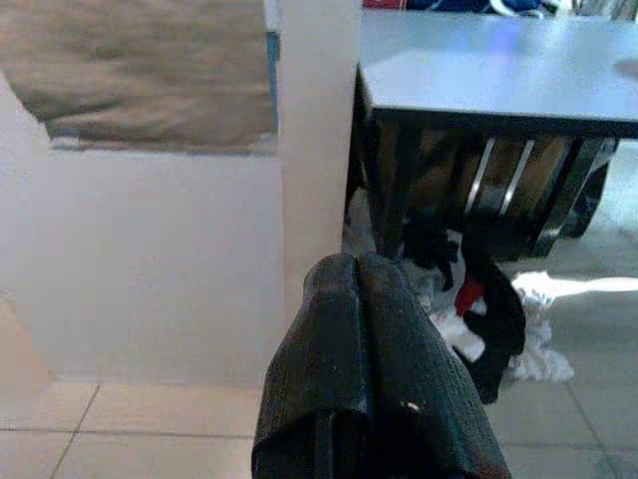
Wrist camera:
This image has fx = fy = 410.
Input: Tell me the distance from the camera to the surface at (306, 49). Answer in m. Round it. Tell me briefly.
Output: Maybe 0.47 metres.
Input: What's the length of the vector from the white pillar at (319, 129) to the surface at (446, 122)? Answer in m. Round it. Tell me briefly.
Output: Roughly 0.17 metres.
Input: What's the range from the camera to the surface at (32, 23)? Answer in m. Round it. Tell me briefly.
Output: It's roughly 0.44 metres from the lens.
